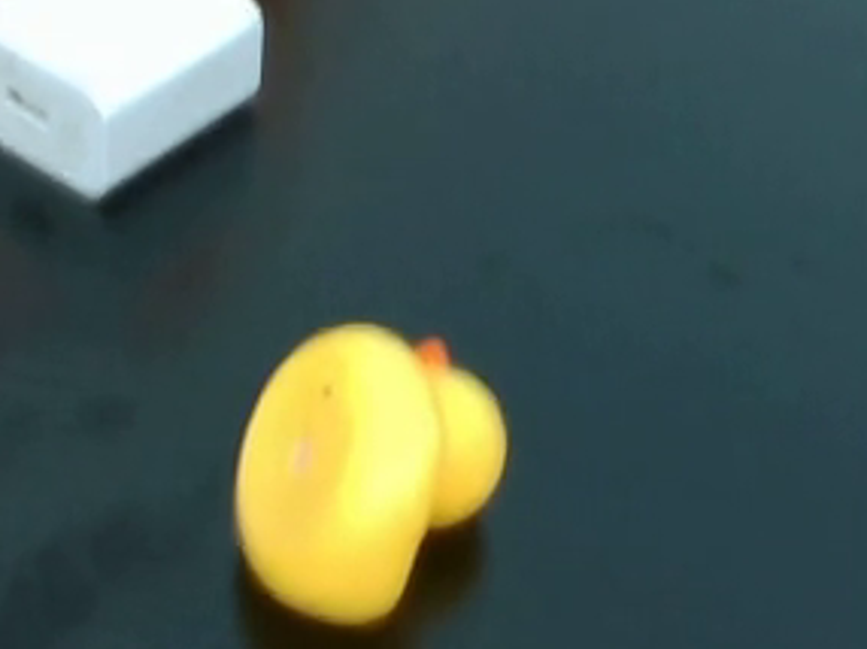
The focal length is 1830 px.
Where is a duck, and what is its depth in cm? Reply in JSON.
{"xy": [359, 465], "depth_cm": 32.8}
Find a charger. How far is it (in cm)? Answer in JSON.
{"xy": [98, 56], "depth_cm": 41.3}
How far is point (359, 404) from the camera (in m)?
0.332
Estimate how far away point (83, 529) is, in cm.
35.1
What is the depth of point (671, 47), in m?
0.506
